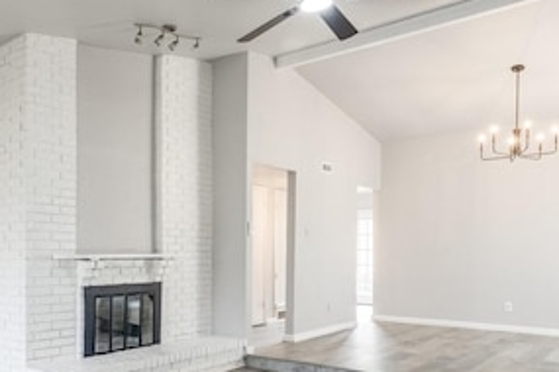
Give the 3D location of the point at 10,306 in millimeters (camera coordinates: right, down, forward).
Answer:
(-2486, 1103, 4485)

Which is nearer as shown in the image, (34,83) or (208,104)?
(34,83)

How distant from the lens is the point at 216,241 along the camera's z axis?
6292 millimetres

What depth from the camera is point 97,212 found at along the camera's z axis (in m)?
5.29

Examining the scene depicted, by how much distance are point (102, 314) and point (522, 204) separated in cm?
624

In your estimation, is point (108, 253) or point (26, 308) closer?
point (26, 308)

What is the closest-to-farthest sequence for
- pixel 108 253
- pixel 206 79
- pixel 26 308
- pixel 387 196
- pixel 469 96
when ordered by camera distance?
1. pixel 26 308
2. pixel 108 253
3. pixel 206 79
4. pixel 469 96
5. pixel 387 196

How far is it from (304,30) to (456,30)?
1.49 m

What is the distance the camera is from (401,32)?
5.74m

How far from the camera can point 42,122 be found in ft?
15.5

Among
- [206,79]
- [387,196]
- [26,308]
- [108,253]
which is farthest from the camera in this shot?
[387,196]

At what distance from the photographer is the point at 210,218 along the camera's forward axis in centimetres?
636

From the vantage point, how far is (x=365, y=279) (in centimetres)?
1196

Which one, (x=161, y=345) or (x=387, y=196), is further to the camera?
(x=387, y=196)

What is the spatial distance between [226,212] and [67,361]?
2.54 metres

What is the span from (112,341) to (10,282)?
1.20m

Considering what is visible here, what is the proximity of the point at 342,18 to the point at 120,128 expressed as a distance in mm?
2630

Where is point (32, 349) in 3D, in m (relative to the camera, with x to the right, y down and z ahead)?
(-2.23, 1.47, 4.36)

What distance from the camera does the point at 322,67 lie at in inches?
281

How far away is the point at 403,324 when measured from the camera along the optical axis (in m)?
8.83

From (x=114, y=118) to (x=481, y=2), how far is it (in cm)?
349

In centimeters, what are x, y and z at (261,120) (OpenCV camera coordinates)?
(-27, -74, 653)

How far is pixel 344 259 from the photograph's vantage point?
8.22m
